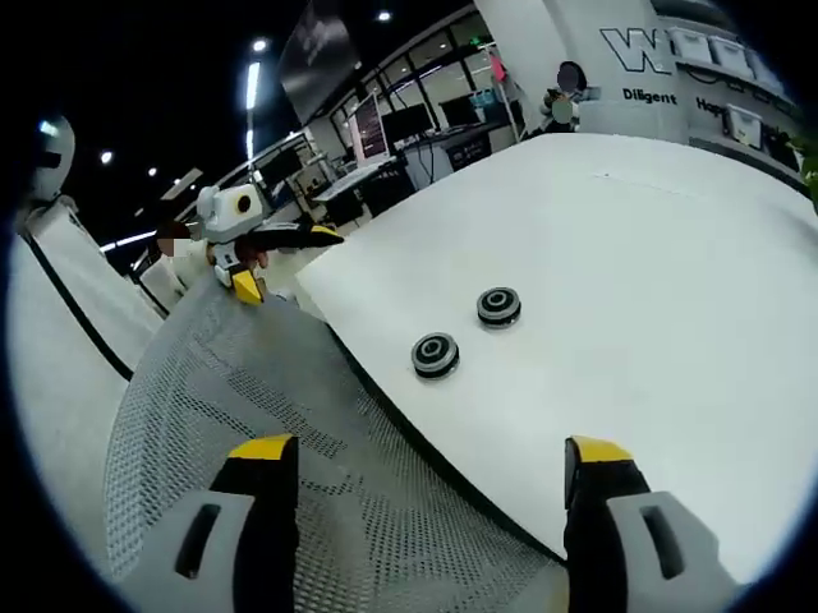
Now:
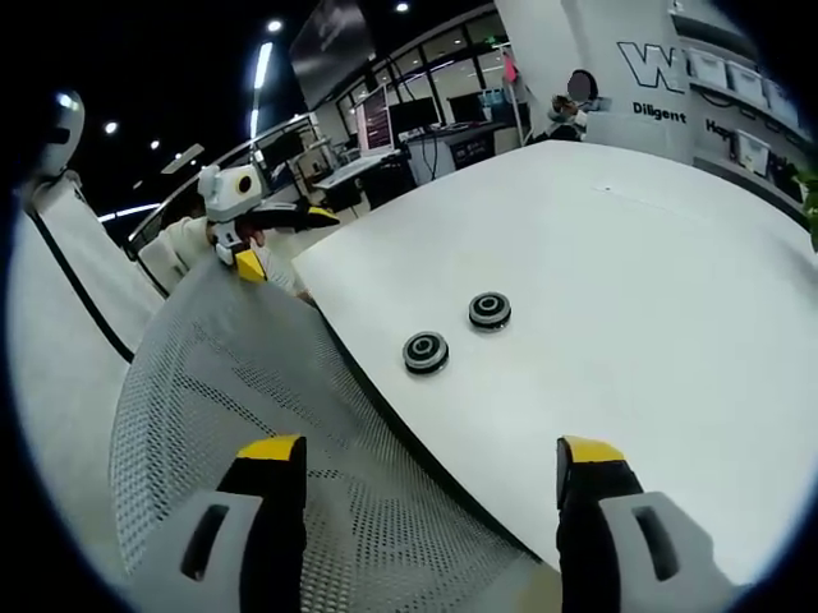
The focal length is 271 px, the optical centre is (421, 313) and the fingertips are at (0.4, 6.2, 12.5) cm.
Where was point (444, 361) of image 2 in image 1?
[455, 363]
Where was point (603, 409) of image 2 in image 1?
[616, 401]
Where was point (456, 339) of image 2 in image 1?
[466, 338]
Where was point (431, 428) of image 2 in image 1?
[444, 433]
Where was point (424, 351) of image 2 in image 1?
[434, 353]
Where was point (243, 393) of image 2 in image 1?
[245, 406]
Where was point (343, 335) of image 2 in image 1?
[349, 343]
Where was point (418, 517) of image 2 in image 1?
[435, 526]
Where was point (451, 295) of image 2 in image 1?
[456, 296]
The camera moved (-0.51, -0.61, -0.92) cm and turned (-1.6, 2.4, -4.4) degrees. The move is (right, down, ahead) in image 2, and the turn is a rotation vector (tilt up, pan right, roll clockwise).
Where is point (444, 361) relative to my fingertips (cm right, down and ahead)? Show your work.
In image 1: (455, 363)
Lens distortion: small
With the camera's turn undone = (455, 363) rotated by (1.6, -2.4, 4.4) degrees = (440, 357)
Shift in x = 440 - 444 = -4 px, too small to triangulate
Estimated depth ≈ 24.8 cm
Right of the camera = (x - centre x) * depth / focal length = (444 - 421) * 24.8 / 271 = 2.1 cm
Down from the camera = (y - centre y) * depth / focal length = (361 - 313) * 24.8 / 271 = 4.4 cm
Offset = (right, down, depth) - fingertips = (2.1, 4.4, 24.8) - (0.4, 6.2, 12.5) = (1.7, -1.8, 12.3) cm
Would closing now pinch that exact spot? no
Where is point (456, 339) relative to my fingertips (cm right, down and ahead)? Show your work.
In image 1: (466, 338)
Lens distortion: small
With the camera's turn undone = (466, 338) rotated by (1.6, -2.4, 4.4) degrees = (453, 333)
Shift in y = 333 - 339 = -6 px, too small to triangulate
Estimated depth ≈ 27.0 cm
Right of the camera = (x - centre x) * depth / focal length = (456 - 421) * 27.0 / 271 = 3.5 cm
Down from the camera = (y - centre y) * depth / focal length = (339 - 313) * 27.0 / 271 = 2.6 cm
Offset = (right, down, depth) - fingertips = (3.5, 2.6, 27.0) - (0.4, 6.2, 12.5) = (3.1, -3.6, 14.5) cm
Would closing now pinch that exact spot? no
